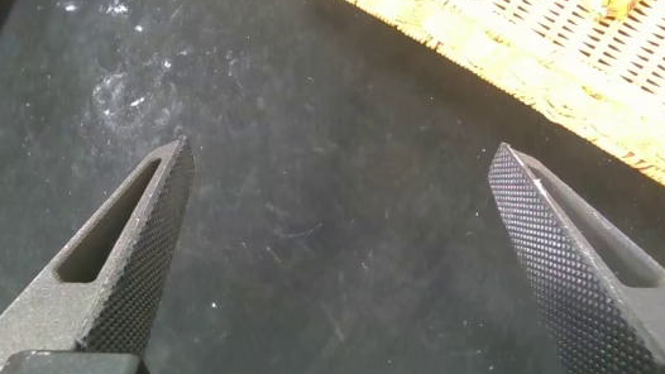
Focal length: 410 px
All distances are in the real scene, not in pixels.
1. Tell me how far it is between the spot at (479, 300) and the spot at (582, 295).
18.5 centimeters
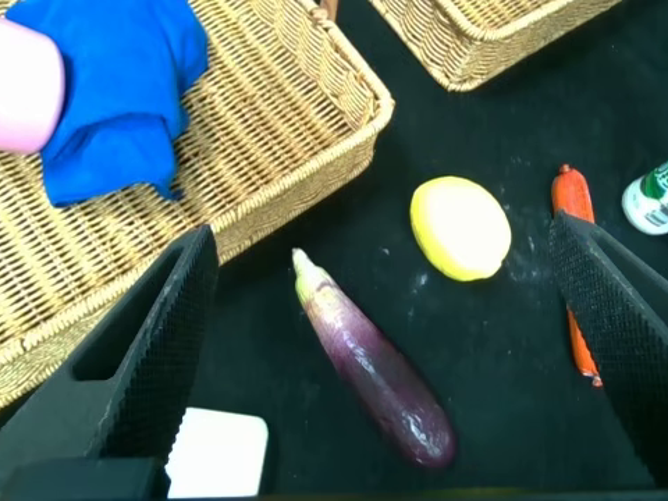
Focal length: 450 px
2. Tell me how far it is between the spot at (461, 452) and the spot at (507, 123).
28.3 centimeters
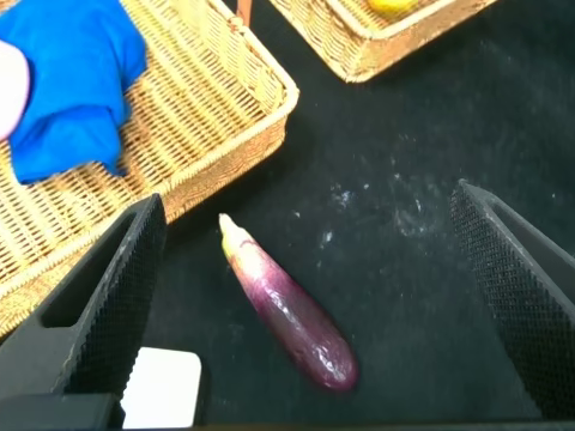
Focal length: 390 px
3. Tell me how far it is between the spot at (418, 86) and the spot at (145, 386).
40.7 centimeters
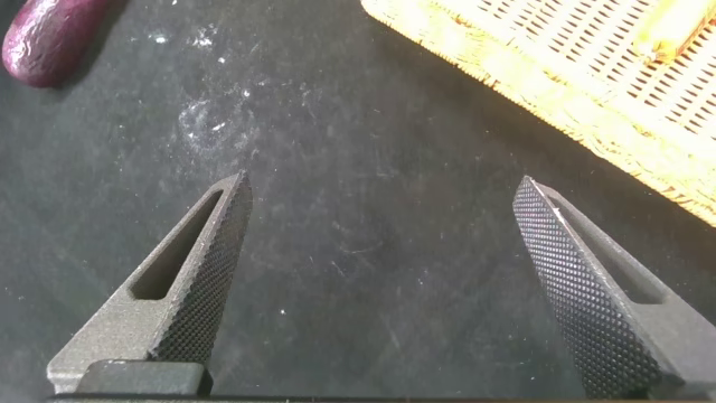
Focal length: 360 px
4. Tell me how far it is between the spot at (192, 162) and the spot at (707, 121).
36.6 centimeters
